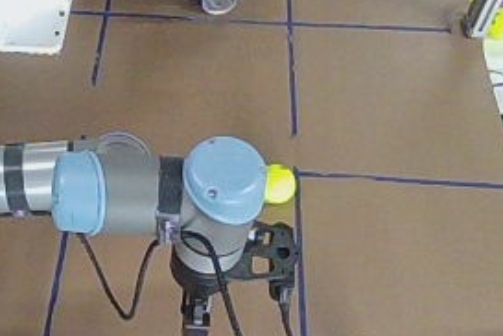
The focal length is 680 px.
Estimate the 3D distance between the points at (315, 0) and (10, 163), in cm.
99.5
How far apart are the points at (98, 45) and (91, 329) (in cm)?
62.7
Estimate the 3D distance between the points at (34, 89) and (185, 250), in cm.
76.3
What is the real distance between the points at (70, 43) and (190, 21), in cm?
26.1
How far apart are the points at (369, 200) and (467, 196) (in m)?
0.176
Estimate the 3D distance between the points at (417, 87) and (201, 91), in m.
0.429
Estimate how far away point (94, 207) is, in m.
0.607
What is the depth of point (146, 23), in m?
1.461
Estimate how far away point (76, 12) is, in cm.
147.3
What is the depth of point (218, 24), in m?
1.460
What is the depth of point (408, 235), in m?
1.163
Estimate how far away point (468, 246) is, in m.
1.150
